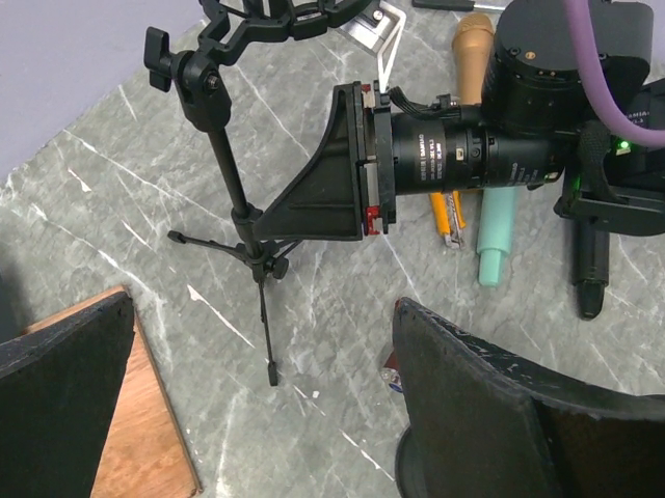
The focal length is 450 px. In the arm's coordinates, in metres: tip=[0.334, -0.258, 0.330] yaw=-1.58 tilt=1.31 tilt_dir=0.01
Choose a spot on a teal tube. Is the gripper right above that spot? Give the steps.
Teal tube: at (488, 244)
Spot straight below the gripper: (293, 400)
Error right in the image ≈ 0.200 m
Error up in the image ≈ 0.150 m
Image right, in the arm's axes = (cos(yaw), sin(yaw)) = (cos(-1.58), sin(-1.58)) = (-0.009, -1.000)
Image up, in the arm's axes = (-sin(yaw), cos(yaw)) = (1.000, -0.009)
Move = error right × image right + error up × image up = 0.200 × (-0.009, -1.000) + 0.150 × (1.000, -0.009) = (0.148, -0.201) m
Goal = tip + move = (0.334, -0.258) + (0.148, -0.201) = (0.482, -0.459) m
Length of the move = √(0.148² + (-0.201)²) = 0.250 m
Lined up (within 0.02 m)? 0.250 ≥ 0.02, so no
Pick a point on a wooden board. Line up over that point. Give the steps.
Wooden board: at (145, 467)
Spot straight below the gripper: (293, 400)
Error right in the image ≈ -0.134 m
Error up in the image ≈ -0.062 m
Image right, in the arm's axes = (cos(yaw), sin(yaw)) = (cos(-1.58), sin(-1.58)) = (-0.009, -1.000)
Image up, in the arm's axes = (-sin(yaw), cos(yaw)) = (1.000, -0.009)
Move = error right × image right + error up × image up = -0.134 × (-0.009, -1.000) + (-0.062) × (1.000, -0.009) = (-0.061, 0.135) m
Goal = tip + move = (0.334, -0.258) + (-0.061, 0.135) = (0.273, -0.123) m
Length of the move = √((-0.061)² + 0.135²) = 0.148 m
Already lined up (within 0.02 m)? 0.148 ≥ 0.02, so no
